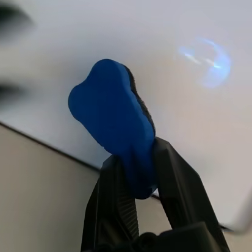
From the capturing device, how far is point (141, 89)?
209mm

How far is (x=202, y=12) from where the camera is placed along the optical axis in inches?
7.74

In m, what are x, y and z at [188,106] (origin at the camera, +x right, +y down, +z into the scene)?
(0.053, -0.017, 0.204)

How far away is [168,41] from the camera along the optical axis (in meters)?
0.203

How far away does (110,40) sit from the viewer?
0.214 metres

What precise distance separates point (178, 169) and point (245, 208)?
0.489ft

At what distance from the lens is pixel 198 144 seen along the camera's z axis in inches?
8.11

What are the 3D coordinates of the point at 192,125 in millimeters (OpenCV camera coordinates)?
(58, 0, 205)

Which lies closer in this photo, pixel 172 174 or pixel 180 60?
pixel 172 174

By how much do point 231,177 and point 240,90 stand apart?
0.075 m

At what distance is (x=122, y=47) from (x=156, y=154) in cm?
13.4

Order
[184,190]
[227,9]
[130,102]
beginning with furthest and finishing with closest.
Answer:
[227,9], [130,102], [184,190]

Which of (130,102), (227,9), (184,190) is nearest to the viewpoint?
(184,190)

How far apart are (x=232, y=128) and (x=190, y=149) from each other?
3.9 cm

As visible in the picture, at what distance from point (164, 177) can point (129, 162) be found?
3.1cm

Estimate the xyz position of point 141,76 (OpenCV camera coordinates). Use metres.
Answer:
(0.013, -0.043, 0.209)

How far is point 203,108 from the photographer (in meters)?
0.203

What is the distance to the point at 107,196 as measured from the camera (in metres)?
0.098

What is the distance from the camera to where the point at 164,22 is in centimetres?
20.2

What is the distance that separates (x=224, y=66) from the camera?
0.197 meters

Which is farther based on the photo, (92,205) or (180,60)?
(180,60)

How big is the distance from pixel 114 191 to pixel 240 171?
0.148 metres
